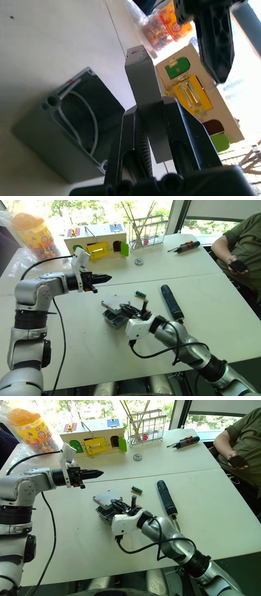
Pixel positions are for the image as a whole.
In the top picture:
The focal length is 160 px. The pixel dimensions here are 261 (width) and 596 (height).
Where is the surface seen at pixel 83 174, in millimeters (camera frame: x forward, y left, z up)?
(117, 35, -58)

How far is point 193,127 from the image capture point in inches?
2.59

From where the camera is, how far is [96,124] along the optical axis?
0.571 feet

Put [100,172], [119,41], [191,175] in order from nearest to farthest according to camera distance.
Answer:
[191,175] → [100,172] → [119,41]

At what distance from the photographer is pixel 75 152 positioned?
10.7 cm

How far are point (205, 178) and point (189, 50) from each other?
0.525 meters

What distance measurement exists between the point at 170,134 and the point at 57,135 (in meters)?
0.076

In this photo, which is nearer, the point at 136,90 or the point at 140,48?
the point at 136,90

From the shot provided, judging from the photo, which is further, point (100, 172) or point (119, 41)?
point (119, 41)

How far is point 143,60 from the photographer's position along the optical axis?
8.3 cm

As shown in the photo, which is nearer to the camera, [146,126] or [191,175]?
[191,175]

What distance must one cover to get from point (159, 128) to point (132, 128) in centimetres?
2.3

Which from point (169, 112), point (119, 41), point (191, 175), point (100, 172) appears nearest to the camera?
point (191, 175)

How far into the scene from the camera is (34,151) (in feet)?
0.382

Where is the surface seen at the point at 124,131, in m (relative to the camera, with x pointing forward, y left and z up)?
(0.072, 0.003, -0.016)

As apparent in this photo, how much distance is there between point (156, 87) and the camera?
0.084 meters

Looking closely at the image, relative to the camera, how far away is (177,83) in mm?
532

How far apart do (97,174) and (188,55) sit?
0.490 metres

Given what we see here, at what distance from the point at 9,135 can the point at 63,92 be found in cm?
4.8

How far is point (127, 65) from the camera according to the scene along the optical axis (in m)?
0.083

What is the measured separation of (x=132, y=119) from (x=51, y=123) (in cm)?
5.5

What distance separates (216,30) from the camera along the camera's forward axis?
13.4 cm

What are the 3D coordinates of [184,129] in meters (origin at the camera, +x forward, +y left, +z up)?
(0.063, -0.021, -0.013)
